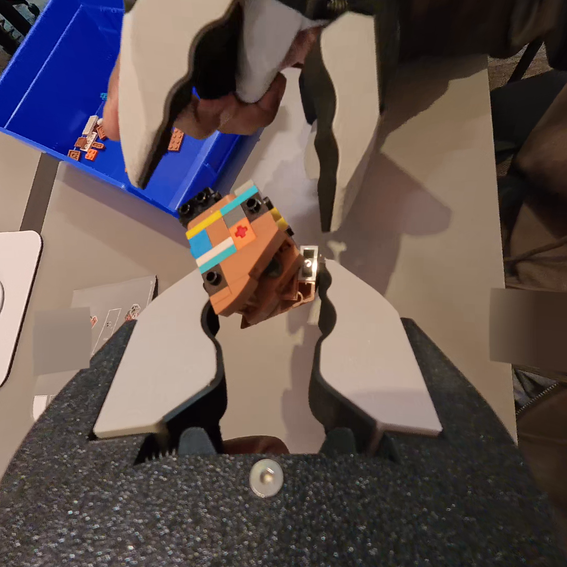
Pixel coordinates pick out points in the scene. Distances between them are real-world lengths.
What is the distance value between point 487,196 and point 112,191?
43.6 centimetres

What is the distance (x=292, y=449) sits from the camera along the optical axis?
0.824ft

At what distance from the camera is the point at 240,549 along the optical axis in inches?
1.62

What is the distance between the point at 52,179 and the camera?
417mm

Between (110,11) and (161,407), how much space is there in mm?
498

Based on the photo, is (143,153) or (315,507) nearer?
(315,507)

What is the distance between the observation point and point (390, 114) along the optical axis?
0.304 m

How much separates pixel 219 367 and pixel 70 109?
0.512 metres

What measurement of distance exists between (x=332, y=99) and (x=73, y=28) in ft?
1.523

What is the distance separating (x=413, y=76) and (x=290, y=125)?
5.34 inches

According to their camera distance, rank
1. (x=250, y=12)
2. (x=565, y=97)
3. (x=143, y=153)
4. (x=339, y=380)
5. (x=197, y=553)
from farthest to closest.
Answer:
(x=565, y=97) > (x=250, y=12) > (x=143, y=153) > (x=339, y=380) > (x=197, y=553)

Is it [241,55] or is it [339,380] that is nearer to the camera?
[339,380]

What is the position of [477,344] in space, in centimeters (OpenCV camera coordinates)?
(15.6, 5.0, 23.8)

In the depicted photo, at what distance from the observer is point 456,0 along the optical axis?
0.235 metres

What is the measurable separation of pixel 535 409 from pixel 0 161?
80.3cm

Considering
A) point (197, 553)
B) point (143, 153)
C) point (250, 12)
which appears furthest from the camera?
point (250, 12)

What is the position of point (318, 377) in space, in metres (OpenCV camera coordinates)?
(0.009, 0.024, 0.073)

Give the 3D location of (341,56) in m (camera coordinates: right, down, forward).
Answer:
(0.024, -0.095, 0.121)

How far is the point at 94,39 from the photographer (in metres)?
0.387

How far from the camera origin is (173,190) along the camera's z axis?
13.74 inches

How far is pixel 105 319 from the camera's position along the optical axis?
317 mm

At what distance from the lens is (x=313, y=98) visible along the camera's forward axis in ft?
0.436

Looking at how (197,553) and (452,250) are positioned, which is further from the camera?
(452,250)
